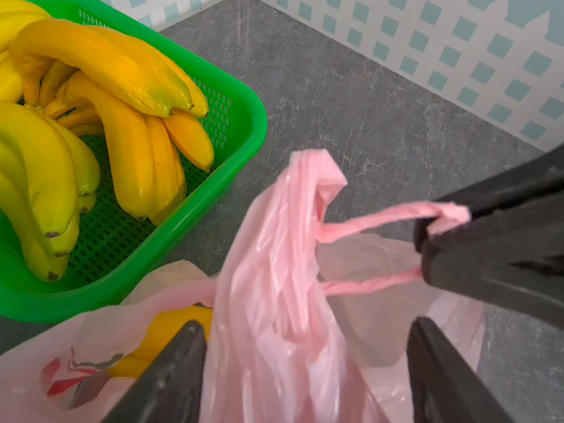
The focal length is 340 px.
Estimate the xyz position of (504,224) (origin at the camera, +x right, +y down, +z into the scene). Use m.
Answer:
(0.054, 0.003, 0.078)

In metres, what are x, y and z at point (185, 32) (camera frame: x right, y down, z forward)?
(-0.165, -0.290, 0.562)

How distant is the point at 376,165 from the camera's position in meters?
0.449

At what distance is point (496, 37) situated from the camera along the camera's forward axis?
0.479 m

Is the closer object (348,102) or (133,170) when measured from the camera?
(133,170)

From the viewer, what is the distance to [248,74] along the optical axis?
526mm

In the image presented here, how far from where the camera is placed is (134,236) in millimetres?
365

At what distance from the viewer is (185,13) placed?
2.069 feet

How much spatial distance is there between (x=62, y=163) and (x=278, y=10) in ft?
1.673

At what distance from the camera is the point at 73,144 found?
13.32 inches

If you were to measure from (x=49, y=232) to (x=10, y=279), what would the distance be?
3.6 cm

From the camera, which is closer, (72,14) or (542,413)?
(542,413)

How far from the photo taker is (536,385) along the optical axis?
0.330 m

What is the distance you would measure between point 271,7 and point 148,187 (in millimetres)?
506

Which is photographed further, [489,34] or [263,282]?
[489,34]

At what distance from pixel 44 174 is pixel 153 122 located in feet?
0.317

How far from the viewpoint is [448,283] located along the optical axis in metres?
0.092
